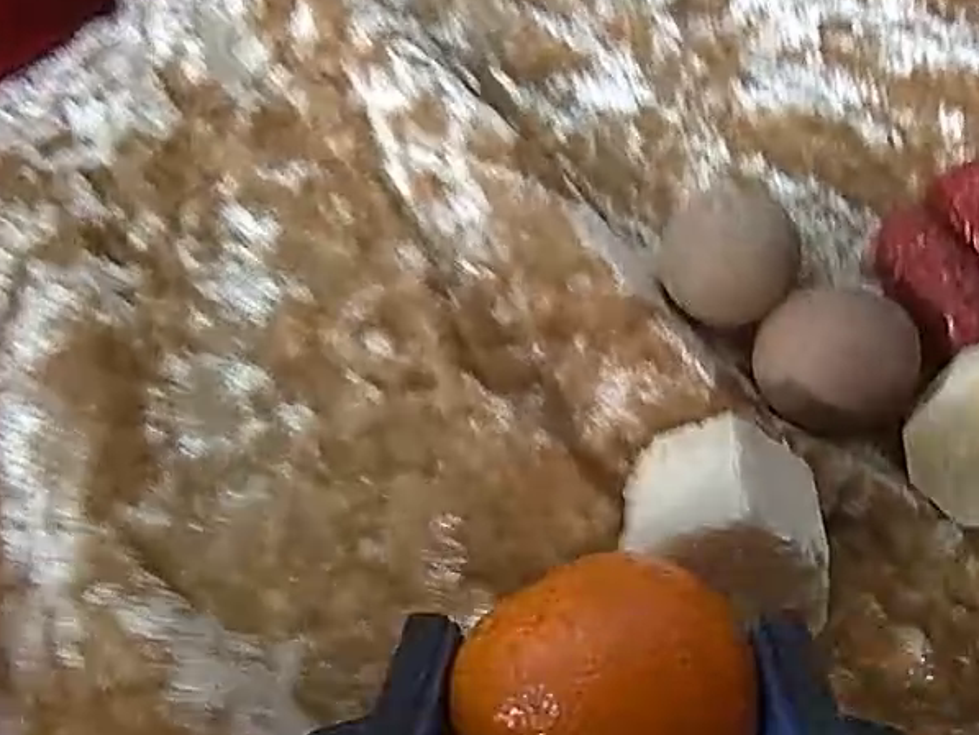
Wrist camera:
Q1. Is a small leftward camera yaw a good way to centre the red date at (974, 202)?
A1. no

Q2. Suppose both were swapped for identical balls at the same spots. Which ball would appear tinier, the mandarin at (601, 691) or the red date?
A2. the red date

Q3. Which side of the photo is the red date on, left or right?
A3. right

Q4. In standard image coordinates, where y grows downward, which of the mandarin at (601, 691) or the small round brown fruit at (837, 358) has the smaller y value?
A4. the small round brown fruit

